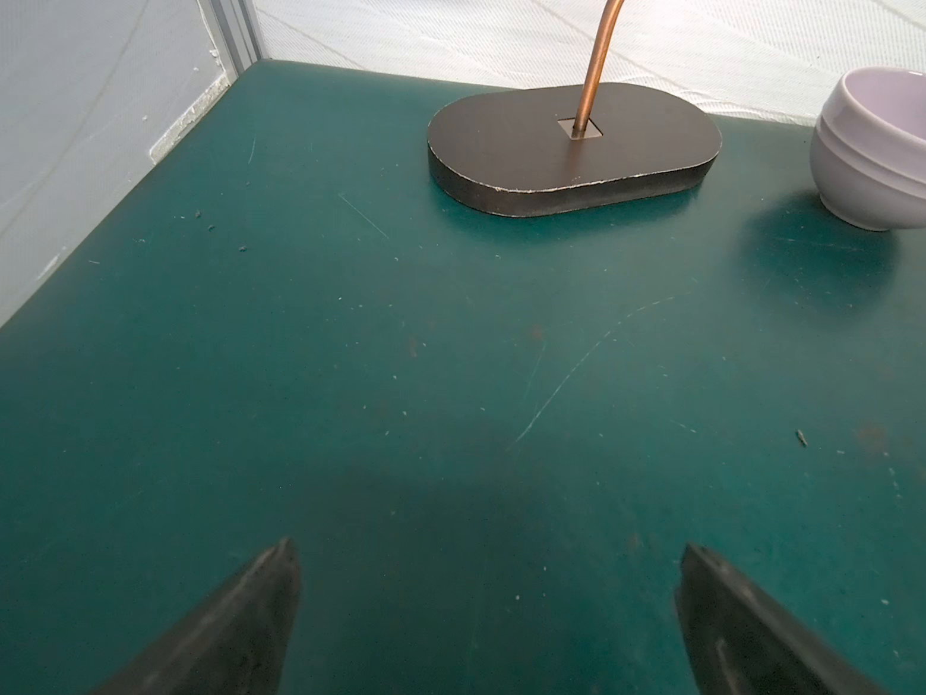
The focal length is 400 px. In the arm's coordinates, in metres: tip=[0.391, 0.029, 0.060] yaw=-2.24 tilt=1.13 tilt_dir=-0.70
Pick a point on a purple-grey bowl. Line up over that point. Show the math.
Purple-grey bowl: pixel (923, 150)
Spot straight below the gripper: (478, 602)
Offset right in the image: about 0.230 m
Offset up in the image: about 0.187 m
Image right, in the arm's axes = (cos(yaw), sin(yaw)) = (cos(-2.24), sin(-2.24)) = (-0.620, -0.784)
Image up, in the arm's axes = (-sin(yaw), cos(yaw)) = (0.784, -0.620)
Move = offset right * image right + offset up * image up = 0.230 * (-0.620, -0.784) + 0.187 * (0.784, -0.620) = (0.004, -0.296) m
New position = tip + move = (0.391, 0.029) + (0.004, -0.296) = (0.395, -0.267) m
Length of the move = sqrt(0.004^2 + (-0.296)^2) = 0.296 m
Lined up already (within 0.02 m)? 0.296 >= 0.02, so no
